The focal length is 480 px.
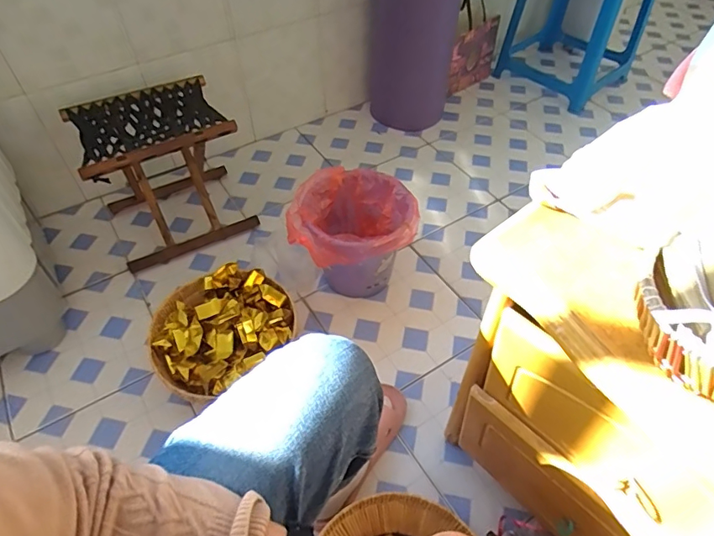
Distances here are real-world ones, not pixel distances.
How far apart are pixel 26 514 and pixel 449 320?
0.889 m

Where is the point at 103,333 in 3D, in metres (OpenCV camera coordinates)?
(-0.560, 0.144, 1.052)

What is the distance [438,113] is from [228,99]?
71.2cm

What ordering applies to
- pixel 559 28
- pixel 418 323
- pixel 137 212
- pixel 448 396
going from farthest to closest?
pixel 559 28, pixel 137 212, pixel 418 323, pixel 448 396

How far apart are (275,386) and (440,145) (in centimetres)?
119.5

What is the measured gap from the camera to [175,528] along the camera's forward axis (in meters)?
0.316

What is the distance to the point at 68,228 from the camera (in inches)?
49.74

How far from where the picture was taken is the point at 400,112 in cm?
166.8

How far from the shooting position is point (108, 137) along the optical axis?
101.8cm

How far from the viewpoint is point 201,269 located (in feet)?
3.797

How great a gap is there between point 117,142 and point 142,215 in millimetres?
295

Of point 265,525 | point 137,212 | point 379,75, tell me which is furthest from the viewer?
point 379,75

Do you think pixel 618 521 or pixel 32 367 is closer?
pixel 618 521

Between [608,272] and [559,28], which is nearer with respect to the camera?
[608,272]

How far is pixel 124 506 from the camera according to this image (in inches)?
12.37

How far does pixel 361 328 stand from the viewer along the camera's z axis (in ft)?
3.413

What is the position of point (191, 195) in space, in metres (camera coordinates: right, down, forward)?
(-0.473, -0.207, 1.356)

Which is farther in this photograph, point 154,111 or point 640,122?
point 154,111

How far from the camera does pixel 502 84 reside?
1.733 meters

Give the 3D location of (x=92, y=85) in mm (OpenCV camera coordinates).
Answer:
(-658, -455, 1184)

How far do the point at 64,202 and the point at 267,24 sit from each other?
2.541 ft

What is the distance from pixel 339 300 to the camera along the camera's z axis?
3.561 ft

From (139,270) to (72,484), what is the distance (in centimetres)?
94.2
